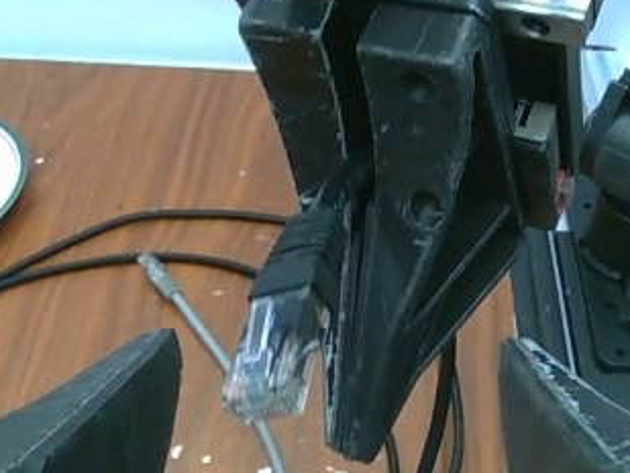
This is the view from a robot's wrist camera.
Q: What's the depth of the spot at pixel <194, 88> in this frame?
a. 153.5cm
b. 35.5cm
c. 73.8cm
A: c
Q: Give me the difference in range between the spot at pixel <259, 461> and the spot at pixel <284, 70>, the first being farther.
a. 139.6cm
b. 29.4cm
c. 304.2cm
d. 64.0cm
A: b
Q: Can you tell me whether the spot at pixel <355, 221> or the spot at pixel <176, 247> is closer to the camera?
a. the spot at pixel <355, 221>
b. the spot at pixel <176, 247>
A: a
